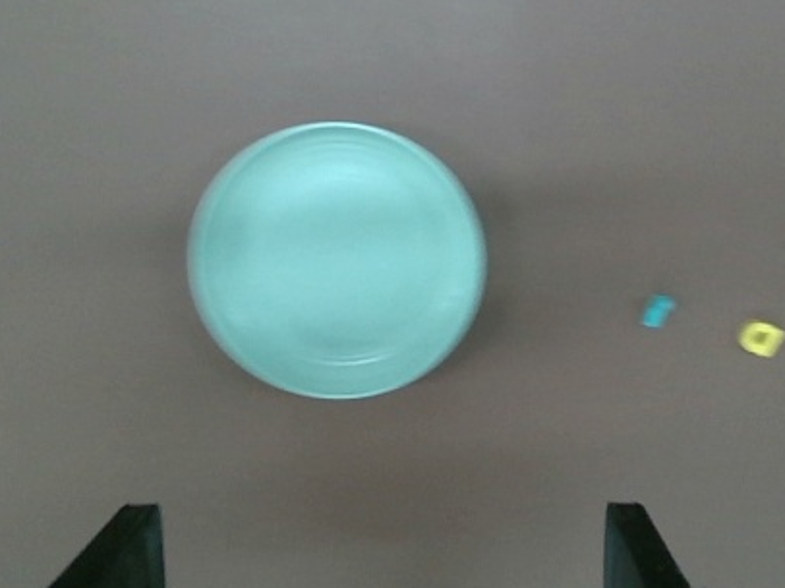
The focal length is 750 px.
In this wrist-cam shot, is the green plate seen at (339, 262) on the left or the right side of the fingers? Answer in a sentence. The green plate seen at (339, 262) is positioned to the gripper's left.
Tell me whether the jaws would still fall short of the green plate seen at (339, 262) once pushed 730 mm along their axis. no
